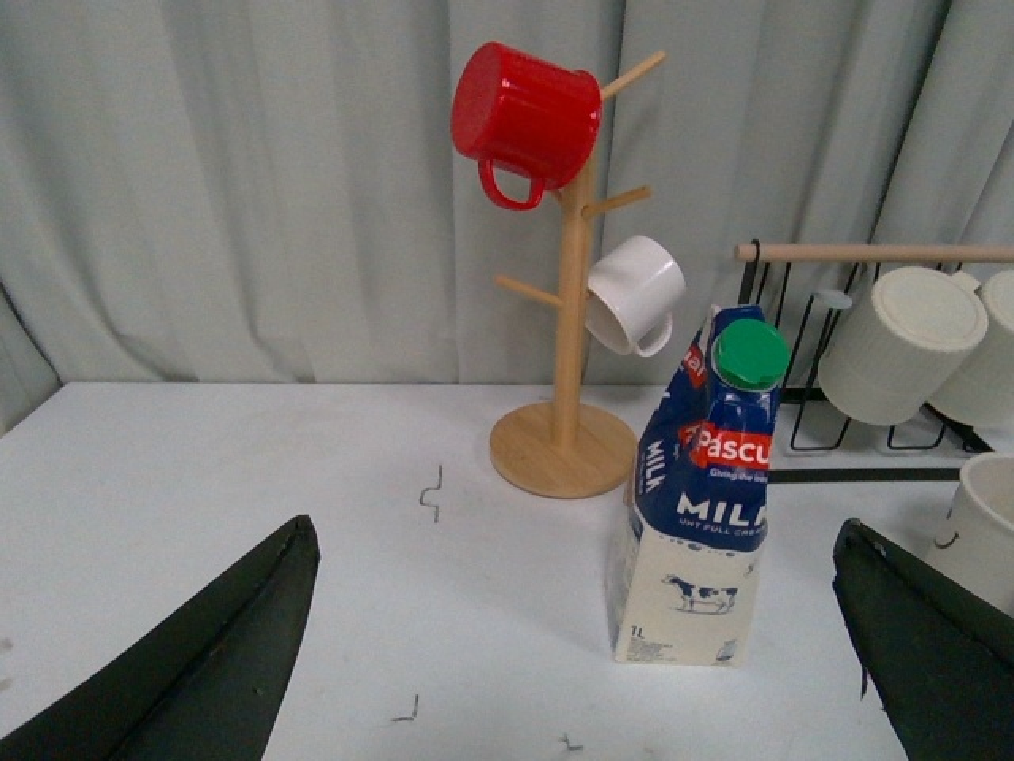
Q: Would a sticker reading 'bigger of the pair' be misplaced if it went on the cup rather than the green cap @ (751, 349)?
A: no
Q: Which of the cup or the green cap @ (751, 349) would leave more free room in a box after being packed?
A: the green cap
